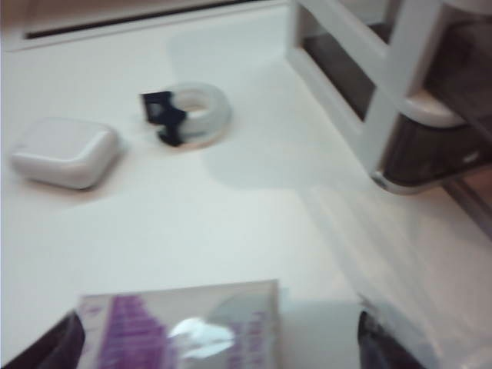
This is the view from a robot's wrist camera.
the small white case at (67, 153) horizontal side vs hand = left
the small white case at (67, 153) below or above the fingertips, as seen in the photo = above
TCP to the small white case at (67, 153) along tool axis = 112 millimetres
